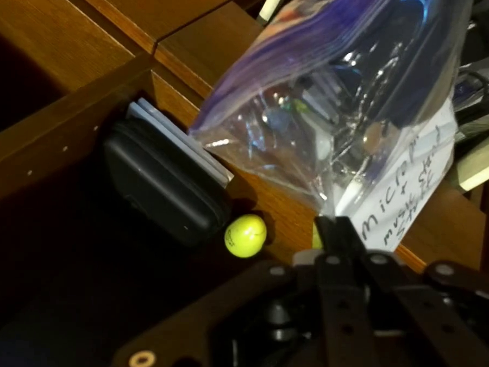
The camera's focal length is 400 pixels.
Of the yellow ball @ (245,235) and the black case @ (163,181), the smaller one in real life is the yellow ball.
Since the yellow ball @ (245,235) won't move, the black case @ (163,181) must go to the right in the image to meet it.
